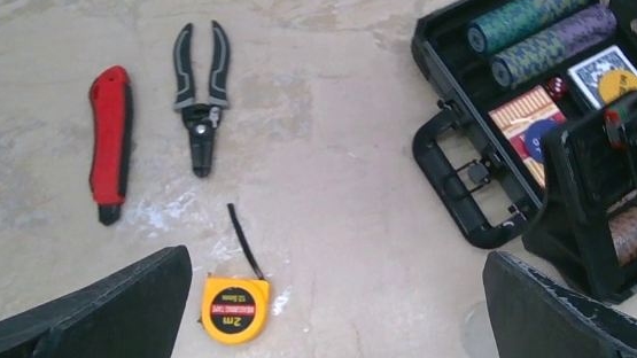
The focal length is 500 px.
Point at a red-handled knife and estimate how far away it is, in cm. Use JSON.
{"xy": [109, 93], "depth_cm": 49.2}
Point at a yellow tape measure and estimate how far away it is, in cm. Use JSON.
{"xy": [234, 297], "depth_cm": 43.5}
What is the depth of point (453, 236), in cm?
47.9
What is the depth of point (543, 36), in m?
0.502
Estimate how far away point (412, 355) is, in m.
0.445
